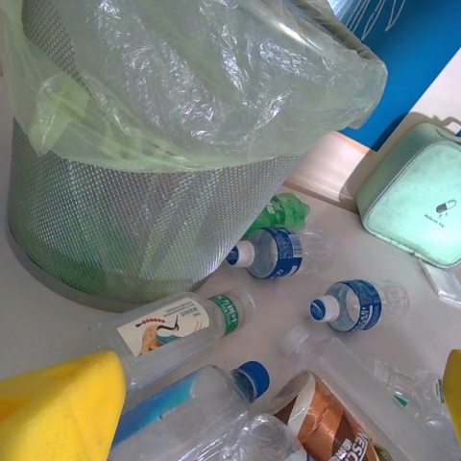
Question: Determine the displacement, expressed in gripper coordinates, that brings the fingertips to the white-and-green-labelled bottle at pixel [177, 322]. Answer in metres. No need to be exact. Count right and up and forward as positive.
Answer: -0.08, -0.12, 0.17

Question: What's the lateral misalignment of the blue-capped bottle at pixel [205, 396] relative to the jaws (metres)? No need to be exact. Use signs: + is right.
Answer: -0.05

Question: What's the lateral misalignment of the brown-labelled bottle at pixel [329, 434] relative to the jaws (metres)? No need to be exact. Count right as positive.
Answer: 0.04

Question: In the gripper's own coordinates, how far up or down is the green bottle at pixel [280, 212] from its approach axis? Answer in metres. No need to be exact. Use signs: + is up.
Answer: -0.13

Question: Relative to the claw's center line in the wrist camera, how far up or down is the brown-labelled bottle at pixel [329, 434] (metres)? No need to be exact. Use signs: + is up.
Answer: -0.20

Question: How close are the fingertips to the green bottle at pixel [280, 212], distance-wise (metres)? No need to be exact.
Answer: 0.43

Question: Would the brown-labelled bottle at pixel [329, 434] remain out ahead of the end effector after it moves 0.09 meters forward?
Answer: Yes.

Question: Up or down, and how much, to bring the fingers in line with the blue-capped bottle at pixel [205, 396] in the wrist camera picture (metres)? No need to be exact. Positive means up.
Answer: -0.16

